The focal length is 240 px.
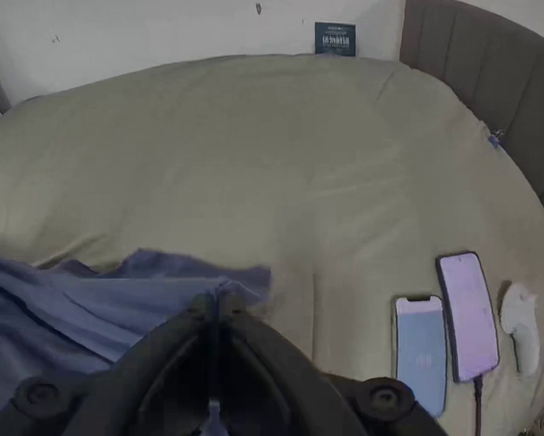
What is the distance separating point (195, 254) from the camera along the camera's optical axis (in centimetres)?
28.4

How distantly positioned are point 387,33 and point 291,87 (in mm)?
682

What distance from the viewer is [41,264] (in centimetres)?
24.6

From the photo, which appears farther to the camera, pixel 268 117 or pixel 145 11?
pixel 145 11

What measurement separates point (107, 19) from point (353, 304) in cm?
125.0

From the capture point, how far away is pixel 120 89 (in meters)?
0.64

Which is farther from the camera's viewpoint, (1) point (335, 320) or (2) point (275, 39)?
(2) point (275, 39)

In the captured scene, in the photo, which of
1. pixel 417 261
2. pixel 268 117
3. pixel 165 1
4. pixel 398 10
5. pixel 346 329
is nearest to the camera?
pixel 346 329

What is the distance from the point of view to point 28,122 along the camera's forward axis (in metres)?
0.55

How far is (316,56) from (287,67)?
224 mm

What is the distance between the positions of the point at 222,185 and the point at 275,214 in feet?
0.30

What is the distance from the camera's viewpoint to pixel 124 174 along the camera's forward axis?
0.36 metres

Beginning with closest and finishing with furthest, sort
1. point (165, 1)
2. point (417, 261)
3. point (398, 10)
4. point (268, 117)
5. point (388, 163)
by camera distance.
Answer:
point (417, 261), point (388, 163), point (268, 117), point (165, 1), point (398, 10)

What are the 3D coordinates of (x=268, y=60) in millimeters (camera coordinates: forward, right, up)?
(725, 10, 534)

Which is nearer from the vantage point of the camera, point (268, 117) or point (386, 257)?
point (386, 257)

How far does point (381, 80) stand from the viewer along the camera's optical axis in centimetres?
60.5

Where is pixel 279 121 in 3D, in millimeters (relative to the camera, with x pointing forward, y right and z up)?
(458, 19, 187)

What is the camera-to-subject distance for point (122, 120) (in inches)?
19.21

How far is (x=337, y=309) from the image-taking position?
0.836 ft

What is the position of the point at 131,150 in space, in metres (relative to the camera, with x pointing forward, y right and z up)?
(0.406, -0.271, 0.129)

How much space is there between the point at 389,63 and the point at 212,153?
798 mm

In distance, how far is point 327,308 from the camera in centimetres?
25.5

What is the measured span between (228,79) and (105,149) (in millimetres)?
400
